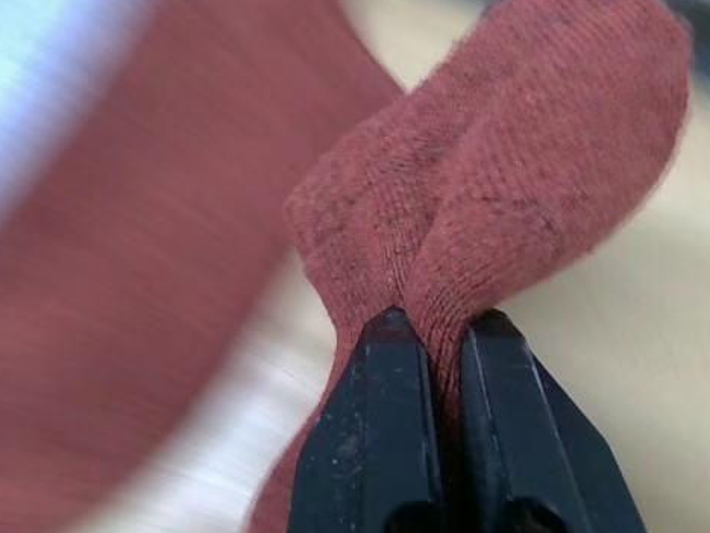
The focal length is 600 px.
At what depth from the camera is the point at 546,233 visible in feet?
0.27

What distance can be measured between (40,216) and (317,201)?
0.11 m

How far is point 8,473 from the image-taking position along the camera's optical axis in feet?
0.54

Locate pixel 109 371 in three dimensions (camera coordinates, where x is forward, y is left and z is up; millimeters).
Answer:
(173, 71, -30)

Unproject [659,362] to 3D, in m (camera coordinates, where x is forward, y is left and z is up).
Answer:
(0.173, -0.091, -0.029)

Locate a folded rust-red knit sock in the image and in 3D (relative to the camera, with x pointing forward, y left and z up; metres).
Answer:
(531, 169), at (0.084, -0.026, 0.014)

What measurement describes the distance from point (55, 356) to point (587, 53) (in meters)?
0.16

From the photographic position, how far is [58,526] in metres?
0.16

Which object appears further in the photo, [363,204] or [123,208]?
[123,208]

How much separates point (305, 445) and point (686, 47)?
8.3cm

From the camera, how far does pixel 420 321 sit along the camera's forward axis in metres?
0.08

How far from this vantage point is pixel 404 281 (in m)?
0.09

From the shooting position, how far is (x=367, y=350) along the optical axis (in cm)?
7.5

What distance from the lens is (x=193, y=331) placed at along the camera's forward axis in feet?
0.58

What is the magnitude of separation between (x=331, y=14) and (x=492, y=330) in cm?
16.6

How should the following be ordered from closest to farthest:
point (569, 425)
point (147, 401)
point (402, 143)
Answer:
point (569, 425) → point (402, 143) → point (147, 401)

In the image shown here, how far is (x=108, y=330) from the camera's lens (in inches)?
6.95

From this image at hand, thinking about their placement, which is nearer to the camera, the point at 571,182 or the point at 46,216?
the point at 571,182
